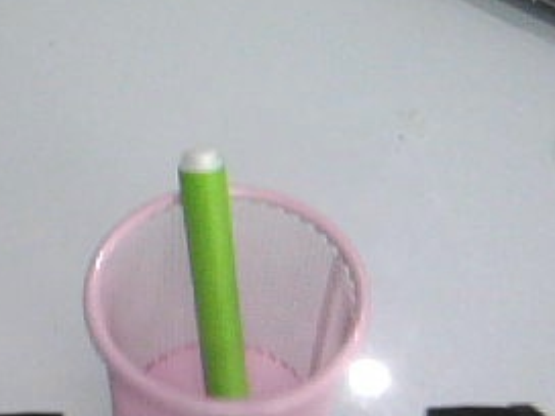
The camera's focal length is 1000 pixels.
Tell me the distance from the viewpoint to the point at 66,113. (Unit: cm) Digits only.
49.9
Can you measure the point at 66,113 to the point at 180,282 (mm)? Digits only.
168
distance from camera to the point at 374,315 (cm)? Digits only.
43.3
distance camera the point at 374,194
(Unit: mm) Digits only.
478
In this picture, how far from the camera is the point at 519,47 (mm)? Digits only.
554
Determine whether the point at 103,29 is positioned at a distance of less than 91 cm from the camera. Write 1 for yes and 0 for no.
1
